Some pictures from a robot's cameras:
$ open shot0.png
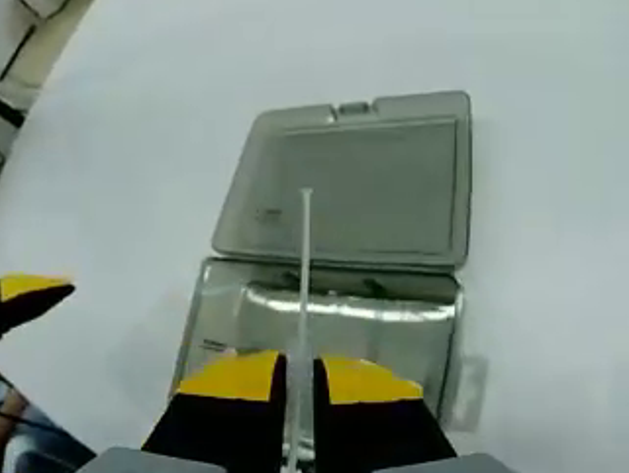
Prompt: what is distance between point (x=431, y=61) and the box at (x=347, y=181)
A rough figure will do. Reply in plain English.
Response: distance from point (x=431, y=61) to the box at (x=347, y=181) is roughly 5 inches

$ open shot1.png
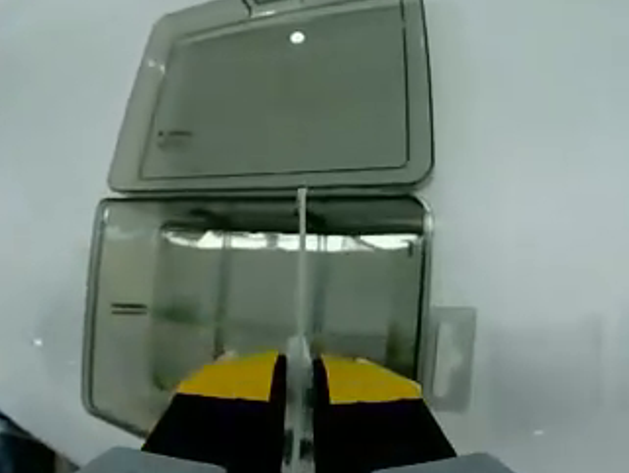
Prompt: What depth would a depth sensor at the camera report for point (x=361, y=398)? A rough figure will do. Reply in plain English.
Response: The distance from the camera to point (x=361, y=398) is 4 inches.

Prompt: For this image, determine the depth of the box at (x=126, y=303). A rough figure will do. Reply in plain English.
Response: As far as I can tell, the box at (x=126, y=303) is 8 inches from the camera.

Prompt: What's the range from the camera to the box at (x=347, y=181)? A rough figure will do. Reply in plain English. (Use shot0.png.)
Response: Seen from the camera, the box at (x=347, y=181) lies at a depth of 10 inches.

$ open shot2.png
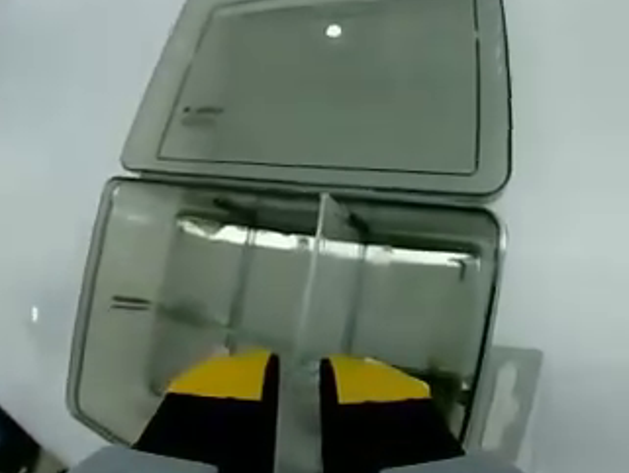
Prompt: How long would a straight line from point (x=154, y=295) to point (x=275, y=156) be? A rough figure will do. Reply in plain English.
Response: Going straight from point (x=154, y=295) to point (x=275, y=156) covers 4 inches.

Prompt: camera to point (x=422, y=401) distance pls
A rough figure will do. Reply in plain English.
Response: From the lens, point (x=422, y=401) is about 4 inches away.

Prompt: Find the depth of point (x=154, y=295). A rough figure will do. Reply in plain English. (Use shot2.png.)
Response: Point (x=154, y=295) has a depth from the camera of 8 inches.

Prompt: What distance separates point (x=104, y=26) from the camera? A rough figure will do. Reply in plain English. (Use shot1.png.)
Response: As far as I can tell, point (x=104, y=26) is 11 inches from the camera.

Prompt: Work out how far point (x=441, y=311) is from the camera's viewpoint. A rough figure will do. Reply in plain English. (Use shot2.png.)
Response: The z-distance from the camera to point (x=441, y=311) is 6 inches.

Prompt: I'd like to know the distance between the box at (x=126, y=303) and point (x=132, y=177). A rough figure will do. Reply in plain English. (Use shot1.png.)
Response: The straight-line distance between the box at (x=126, y=303) and point (x=132, y=177) is 3 inches.

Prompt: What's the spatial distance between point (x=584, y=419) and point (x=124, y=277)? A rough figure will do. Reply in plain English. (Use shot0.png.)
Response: Measured point to point, point (x=584, y=419) and point (x=124, y=277) are 15 inches apart.

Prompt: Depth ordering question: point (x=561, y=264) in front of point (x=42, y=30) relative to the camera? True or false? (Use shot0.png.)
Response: true

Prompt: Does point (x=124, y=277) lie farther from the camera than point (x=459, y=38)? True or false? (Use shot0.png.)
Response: true

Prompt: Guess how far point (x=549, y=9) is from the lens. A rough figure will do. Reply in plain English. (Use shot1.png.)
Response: The camera sees point (x=549, y=9) at a depth of 7 inches.

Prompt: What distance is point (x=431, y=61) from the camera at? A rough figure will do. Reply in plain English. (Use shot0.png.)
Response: Point (x=431, y=61) sits 12 inches from the camera.

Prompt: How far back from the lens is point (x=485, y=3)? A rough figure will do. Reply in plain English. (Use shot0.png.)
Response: The depth of point (x=485, y=3) is 11 inches.

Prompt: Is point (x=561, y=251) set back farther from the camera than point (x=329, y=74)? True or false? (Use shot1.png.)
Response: false

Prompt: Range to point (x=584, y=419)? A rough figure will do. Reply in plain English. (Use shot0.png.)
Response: From the lens, point (x=584, y=419) is about 7 inches away.

